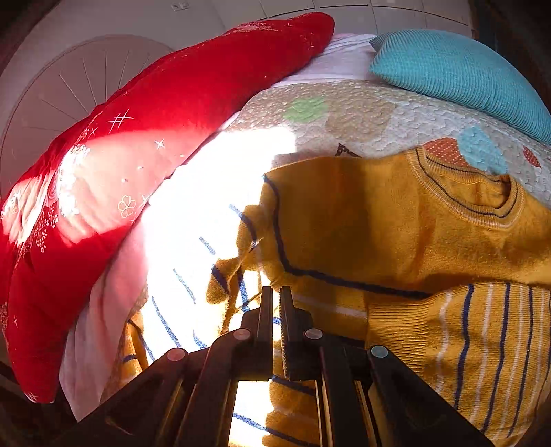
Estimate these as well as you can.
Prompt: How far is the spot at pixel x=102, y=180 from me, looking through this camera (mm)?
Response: It's 206 millimeters away.

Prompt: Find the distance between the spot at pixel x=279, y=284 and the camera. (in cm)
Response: Roughly 15.8 centimeters from the viewpoint.

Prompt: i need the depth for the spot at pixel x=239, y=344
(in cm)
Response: Roughly 7.4 centimeters.

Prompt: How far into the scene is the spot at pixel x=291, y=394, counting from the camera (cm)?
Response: Around 11.0 centimeters.

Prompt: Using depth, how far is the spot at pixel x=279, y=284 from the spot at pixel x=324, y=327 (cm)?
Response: It comes to 4.7 centimeters.

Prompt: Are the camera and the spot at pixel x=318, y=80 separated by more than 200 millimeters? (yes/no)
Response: yes

